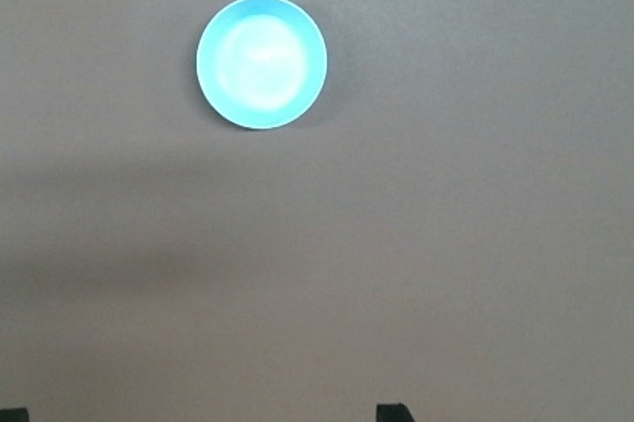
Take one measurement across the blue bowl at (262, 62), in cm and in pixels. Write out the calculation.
True size ≈ 12.5 cm
Edges: (195, 62), (327, 62)
Apparent size = 327 - 195 = 132 px
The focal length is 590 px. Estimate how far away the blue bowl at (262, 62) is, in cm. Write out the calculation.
Depth = focal length · true size / apparent size = 590 · 12.5 / 132 = 55.9 cm
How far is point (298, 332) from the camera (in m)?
0.633
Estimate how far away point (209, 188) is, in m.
0.603
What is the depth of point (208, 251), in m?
0.616
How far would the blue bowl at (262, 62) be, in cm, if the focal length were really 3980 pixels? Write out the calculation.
Depth = focal length · true size / apparent size = 3980 · 12.5 / 132 = 376.9 cm
